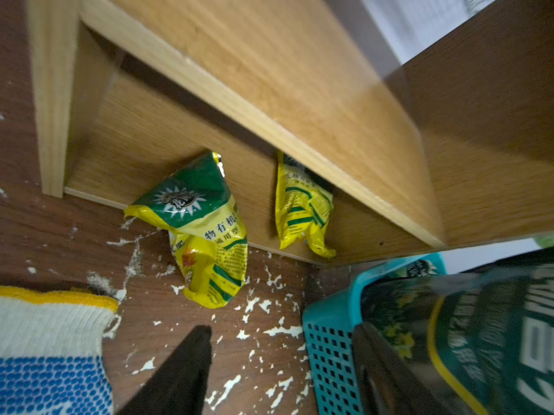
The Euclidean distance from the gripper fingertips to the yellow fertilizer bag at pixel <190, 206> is 105 mm.
